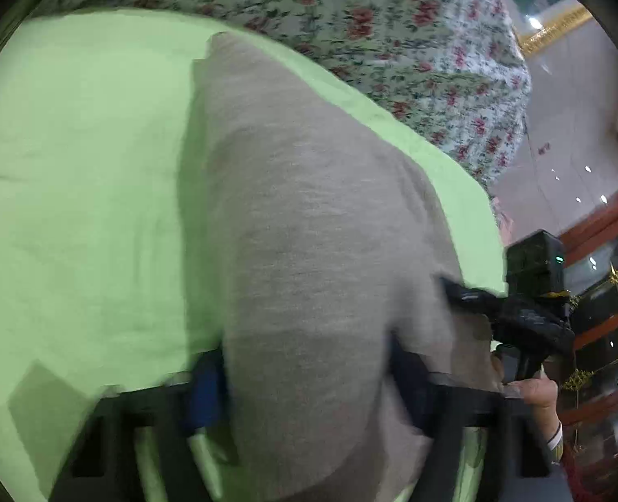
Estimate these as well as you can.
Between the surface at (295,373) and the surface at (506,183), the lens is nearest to the surface at (295,373).
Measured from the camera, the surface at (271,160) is 10 centimeters away.
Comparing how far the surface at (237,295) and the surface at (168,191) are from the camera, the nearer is the surface at (237,295).
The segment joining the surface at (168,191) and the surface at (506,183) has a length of 172 centimeters.
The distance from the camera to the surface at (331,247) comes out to 9 centimeters.
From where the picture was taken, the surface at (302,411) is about 7 centimeters away.
